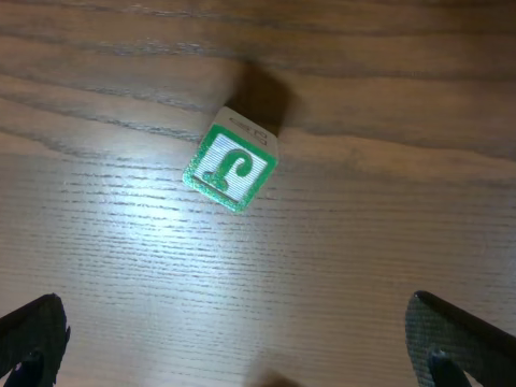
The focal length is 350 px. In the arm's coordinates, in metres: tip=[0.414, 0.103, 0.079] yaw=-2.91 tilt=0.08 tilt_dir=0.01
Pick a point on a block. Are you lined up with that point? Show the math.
Block: at (234, 161)
Spot straight below the gripper: (242, 218)
Error right in the picture ~ -0.003 m
Error up in the picture ~ 0.025 m
Picture right, in the arm's axes = (cos(yaw), sin(yaw)) = (cos(-2.91), sin(-2.91)) = (-0.973, -0.230)
Picture up, in the arm's axes = (-sin(yaw), cos(yaw)) = (0.230, -0.973)
Move = error right * picture right + error up * picture up = -0.003 * (-0.973, -0.230) + 0.025 * (0.230, -0.973) = (0.009, -0.024) m
New position = tip + move = (0.414, 0.103) + (0.009, -0.024) = (0.423, 0.079) m
Distance to move = sqrt(0.009**2 + (-0.024)**2) = 0.026 m
Lined up (within 0.02 m)? 0.026 >= 0.02, so no
